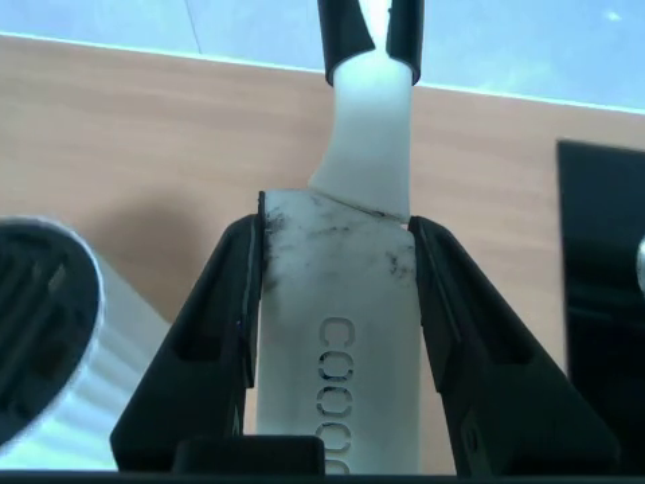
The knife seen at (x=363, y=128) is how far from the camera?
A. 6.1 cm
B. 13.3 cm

B

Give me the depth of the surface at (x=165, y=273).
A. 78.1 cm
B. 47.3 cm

B

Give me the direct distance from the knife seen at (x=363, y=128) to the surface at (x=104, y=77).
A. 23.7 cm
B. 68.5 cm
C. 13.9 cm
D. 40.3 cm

B

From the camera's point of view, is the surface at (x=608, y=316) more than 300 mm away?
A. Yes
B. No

A

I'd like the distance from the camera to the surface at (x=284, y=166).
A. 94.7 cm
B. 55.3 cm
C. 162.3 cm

B

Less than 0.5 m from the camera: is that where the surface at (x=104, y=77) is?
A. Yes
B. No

B

